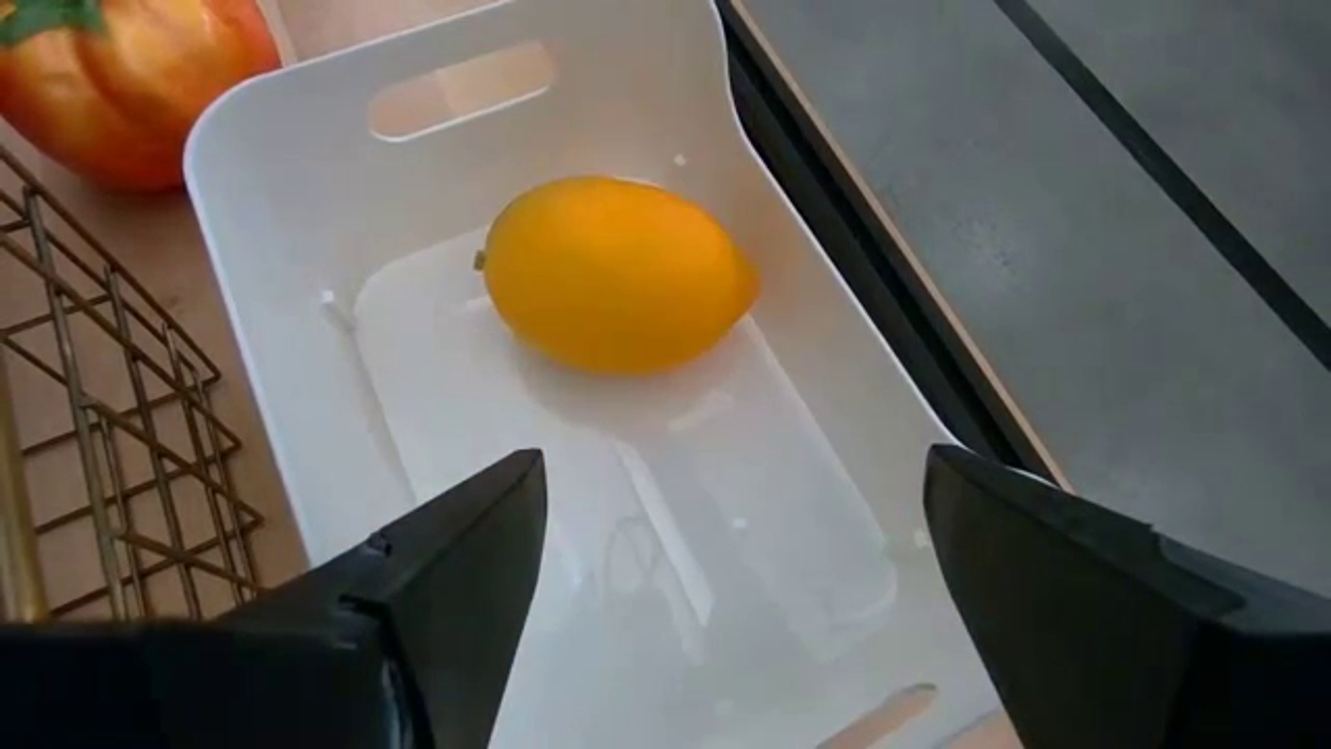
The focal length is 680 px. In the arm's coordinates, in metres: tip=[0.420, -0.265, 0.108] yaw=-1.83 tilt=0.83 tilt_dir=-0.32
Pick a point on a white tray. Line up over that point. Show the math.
White tray: pixel (687, 519)
Where the gripper would land: (679, 595)
Gap right in the picture ≈ 0.002 m
Gap up in the picture ≈ 0.023 m
Picture right, in the arm's axes = (cos(yaw), sin(yaw)) = (cos(-1.83), sin(-1.83)) = (-0.256, -0.967)
Picture up, in the arm's axes = (-sin(yaw), cos(yaw)) = (0.967, -0.256)
Move = gap right × picture right + gap up × picture up = 0.002 × (-0.256, -0.967) + 0.023 × (0.967, -0.256) = (0.022, -0.008) m
Target = tip + move = (0.420, -0.265) + (0.022, -0.008) = (0.442, -0.273) m
Length of the move = √(0.022² + (-0.008)²) = 0.023 m
Lined up already (within 0.02 m)? 0.023 ≥ 0.02, so no
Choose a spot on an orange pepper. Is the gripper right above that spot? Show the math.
Orange pepper: pixel (125, 84)
Where the gripper would land: (679, 595)
Gap right in the picture ≈ -0.168 m
Gap up in the picture ≈ 0.133 m
Picture right, in the arm's axes = (cos(yaw), sin(yaw)) = (cos(-1.83), sin(-1.83)) = (-0.256, -0.967)
Picture up, in the arm's axes = (-sin(yaw), cos(yaw)) = (0.967, -0.256)
Move = gap right × picture right + gap up × picture up = -0.168 × (-0.256, -0.967) + 0.133 × (0.967, -0.256) = (0.172, 0.128) m
Target = tip + move = (0.420, -0.265) + (0.172, 0.128) = (0.592, -0.137) m
Length of the move = √(0.172² + 0.128²) = 0.214 m
Lined up (within 0.02 m)? 0.214 ≥ 0.02, so no
